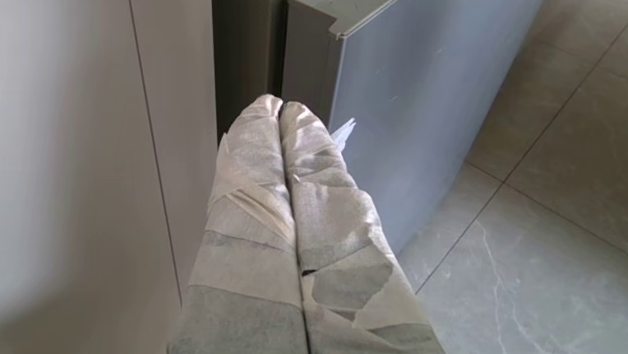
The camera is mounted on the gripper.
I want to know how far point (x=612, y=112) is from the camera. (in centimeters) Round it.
Approx. 162cm.
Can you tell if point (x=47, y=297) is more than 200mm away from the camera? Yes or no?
Yes.
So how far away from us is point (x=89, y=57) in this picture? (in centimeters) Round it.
Approx. 30cm.
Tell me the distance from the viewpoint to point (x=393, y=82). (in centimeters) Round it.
Approx. 50cm.
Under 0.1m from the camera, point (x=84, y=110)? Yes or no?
No.
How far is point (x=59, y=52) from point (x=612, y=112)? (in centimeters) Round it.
Approx. 166cm.
